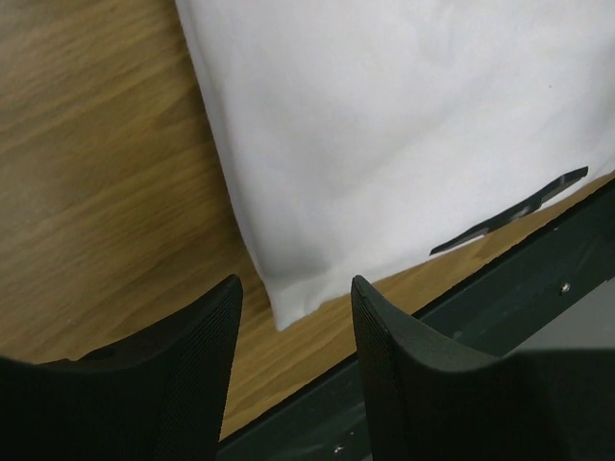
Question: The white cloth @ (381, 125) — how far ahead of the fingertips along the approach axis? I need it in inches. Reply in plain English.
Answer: Projected onto the approach axis, the distance from the fingertips to the white cloth @ (381, 125) comes to 1.7 inches.

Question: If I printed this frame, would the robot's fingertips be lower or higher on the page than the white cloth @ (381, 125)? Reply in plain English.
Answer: In the frame, the robot's fingertips appear lower than the white cloth @ (381, 125).

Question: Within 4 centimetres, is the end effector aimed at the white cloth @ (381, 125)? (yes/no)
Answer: no

